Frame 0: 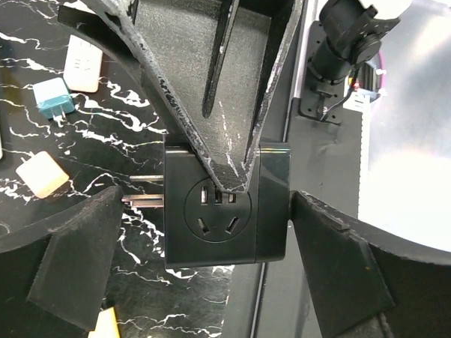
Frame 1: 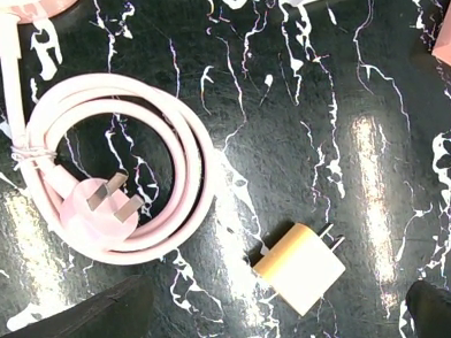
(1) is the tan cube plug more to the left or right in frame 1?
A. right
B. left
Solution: A.
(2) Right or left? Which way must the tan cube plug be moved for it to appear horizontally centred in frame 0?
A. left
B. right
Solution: B.
